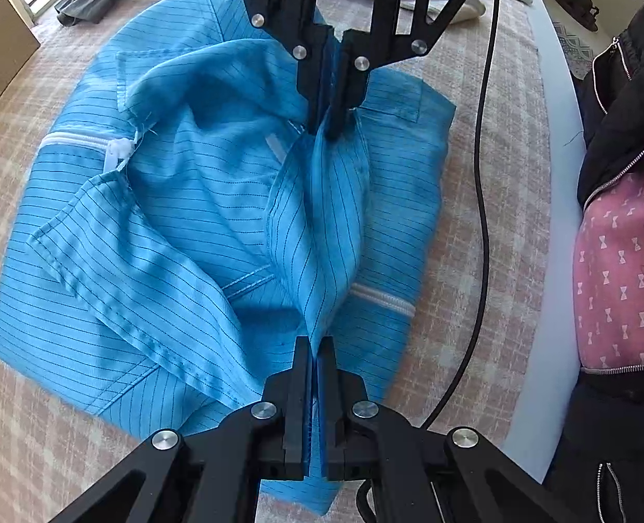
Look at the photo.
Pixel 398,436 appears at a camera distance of 2.6 inches.
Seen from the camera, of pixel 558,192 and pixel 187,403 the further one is pixel 558,192.
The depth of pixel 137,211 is 5.9 inches.
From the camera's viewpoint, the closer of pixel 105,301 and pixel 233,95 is pixel 105,301.
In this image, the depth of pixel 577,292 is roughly 7.9 inches.
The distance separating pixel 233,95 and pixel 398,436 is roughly 7.3 inches.
